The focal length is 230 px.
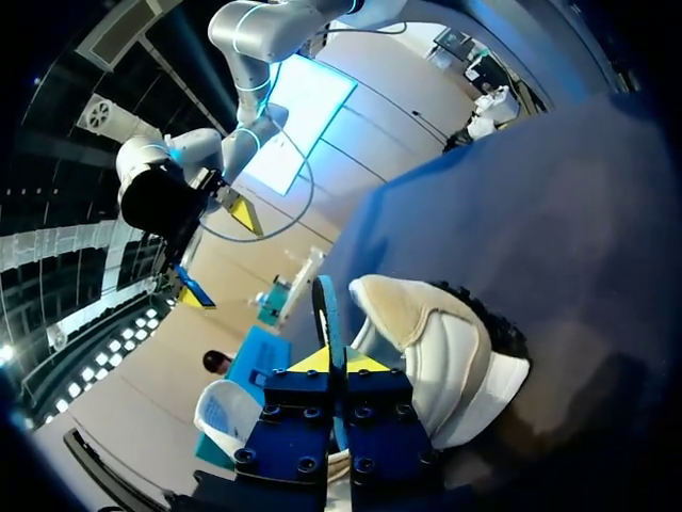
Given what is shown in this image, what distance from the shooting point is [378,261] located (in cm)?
43.9

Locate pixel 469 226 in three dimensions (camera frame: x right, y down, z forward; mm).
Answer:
(157, -42, 237)

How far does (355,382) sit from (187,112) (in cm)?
619.0

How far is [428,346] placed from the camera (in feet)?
0.292

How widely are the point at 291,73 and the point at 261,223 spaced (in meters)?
1.452

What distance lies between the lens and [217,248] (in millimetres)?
2230

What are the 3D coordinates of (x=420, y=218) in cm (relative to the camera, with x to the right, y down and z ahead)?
(14.3, -7.6, 37.4)

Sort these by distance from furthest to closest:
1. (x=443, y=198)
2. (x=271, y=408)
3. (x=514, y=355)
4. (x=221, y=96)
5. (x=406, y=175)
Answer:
(x=221, y=96), (x=406, y=175), (x=443, y=198), (x=514, y=355), (x=271, y=408)

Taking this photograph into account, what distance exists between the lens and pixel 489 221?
20.7 cm

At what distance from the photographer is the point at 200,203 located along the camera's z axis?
0.713ft

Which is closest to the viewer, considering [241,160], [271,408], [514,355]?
[271,408]

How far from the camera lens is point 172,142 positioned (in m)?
0.282

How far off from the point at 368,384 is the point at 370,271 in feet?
1.248

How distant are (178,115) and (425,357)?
631.9 centimetres

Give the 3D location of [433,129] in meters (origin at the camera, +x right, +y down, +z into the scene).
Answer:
(1.002, -1.404, 1.956)

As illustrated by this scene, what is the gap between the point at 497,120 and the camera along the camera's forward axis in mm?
1422

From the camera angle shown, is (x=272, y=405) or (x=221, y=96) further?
(x=221, y=96)

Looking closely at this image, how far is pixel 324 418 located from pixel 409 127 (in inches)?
97.83

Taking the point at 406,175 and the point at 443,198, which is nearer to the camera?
the point at 443,198

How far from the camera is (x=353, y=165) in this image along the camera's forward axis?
202.9 centimetres

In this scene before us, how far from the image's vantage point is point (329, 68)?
1.154m

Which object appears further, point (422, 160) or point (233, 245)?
point (233, 245)

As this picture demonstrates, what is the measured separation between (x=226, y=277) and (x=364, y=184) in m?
1.808
